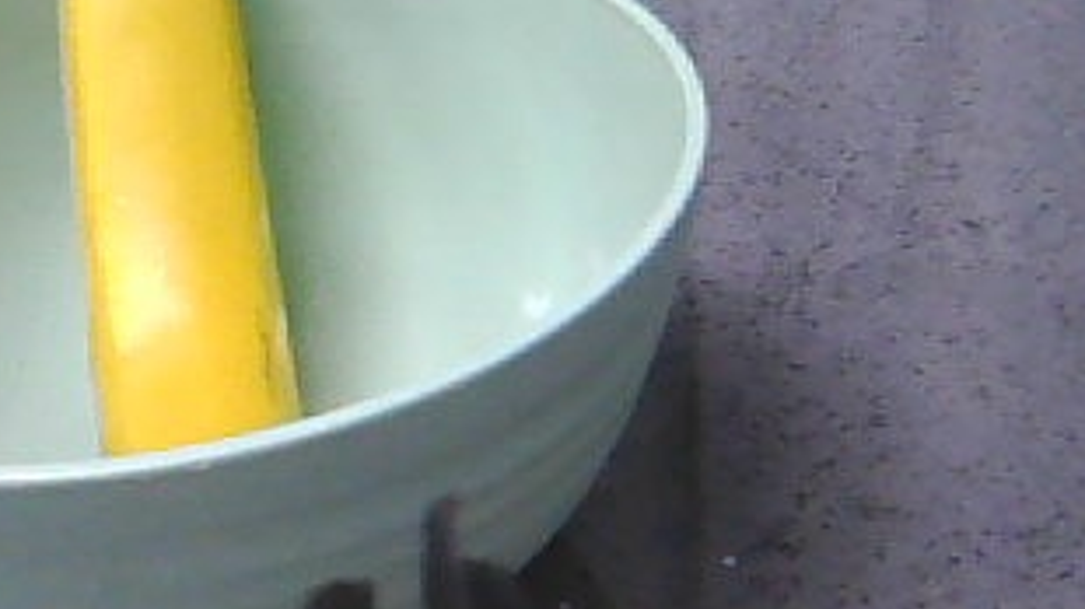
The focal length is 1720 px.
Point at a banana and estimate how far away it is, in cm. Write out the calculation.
Position in the image: (187, 285)
Edges: (74, 143), (253, 115)
Size in pixels = sqrt((253 - 74)**2 + (143 - 115)**2) = 181 px
True size ~ 3.7 cm
Distance = focal length * true size / size in pixels = 1720 * 3.7 / 181 = 35.2 cm
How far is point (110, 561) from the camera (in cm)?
23.2
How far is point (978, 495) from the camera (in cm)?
35.3
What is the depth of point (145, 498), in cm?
22.4
